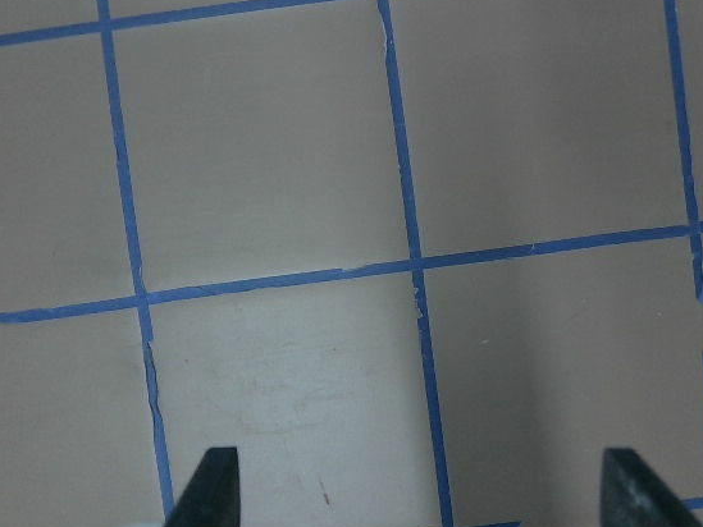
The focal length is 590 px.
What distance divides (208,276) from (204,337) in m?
0.05

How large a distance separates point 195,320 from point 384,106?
0.25m

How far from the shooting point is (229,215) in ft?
1.70

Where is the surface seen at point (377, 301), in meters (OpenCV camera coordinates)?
(0.022, 0.033, 0.518)

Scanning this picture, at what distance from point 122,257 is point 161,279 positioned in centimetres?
4.0

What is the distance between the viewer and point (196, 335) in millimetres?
526

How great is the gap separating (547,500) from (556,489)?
1.3cm

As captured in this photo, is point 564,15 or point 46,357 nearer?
point 564,15

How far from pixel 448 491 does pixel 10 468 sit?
0.39 m

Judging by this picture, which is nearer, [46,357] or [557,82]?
[557,82]

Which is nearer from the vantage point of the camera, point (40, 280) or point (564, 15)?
point (564, 15)

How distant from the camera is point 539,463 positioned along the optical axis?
1.706ft

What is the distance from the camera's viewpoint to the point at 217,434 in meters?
0.53

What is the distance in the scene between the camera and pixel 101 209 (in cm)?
52.3

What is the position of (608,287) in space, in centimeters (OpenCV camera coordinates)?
(22.4, 2.1, 50.9)

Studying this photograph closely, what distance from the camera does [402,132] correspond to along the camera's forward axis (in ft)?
1.67

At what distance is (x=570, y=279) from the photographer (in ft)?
1.67

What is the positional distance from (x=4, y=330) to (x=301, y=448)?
0.28 m

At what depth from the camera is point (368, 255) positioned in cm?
51.6

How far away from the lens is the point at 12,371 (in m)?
0.54

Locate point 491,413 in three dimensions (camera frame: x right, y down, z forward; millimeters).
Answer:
(122, 132, 519)
